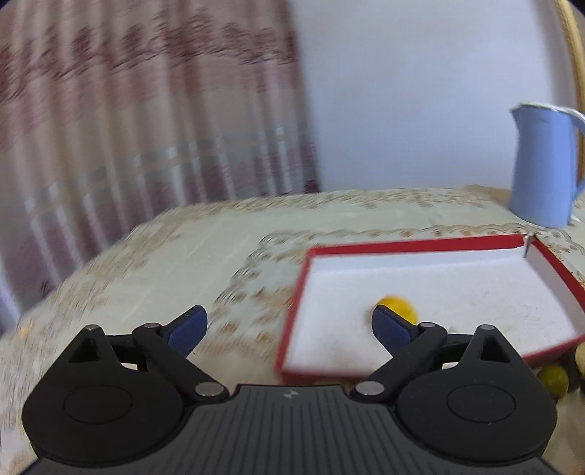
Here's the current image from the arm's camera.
distance from camera to point (102,145)? 63.9 cm
Report the point-to-point distance between point (320,151) and point (102,145). 102.3 cm
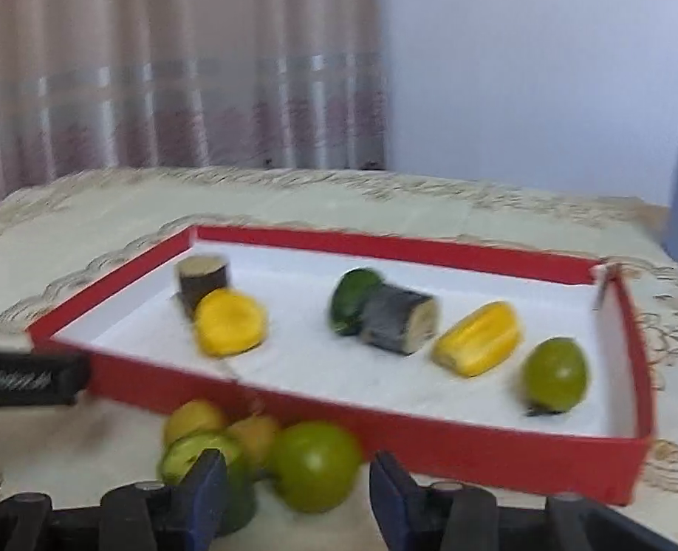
distance from camera to point (81,18)? 91.5 cm
Report the point-to-point distance between point (81,18) and point (137,439). 98.2 cm
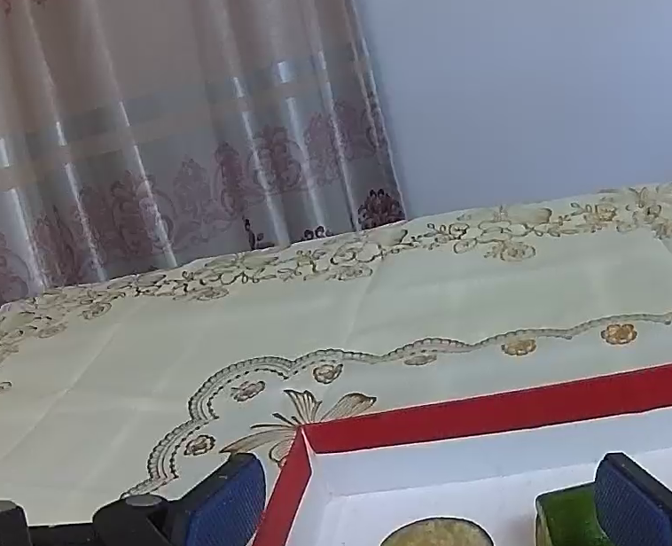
distance from camera to point (637,229)? 44.8 cm
Report the point-to-point distance between point (488,77) and point (440,443). 105.9 cm
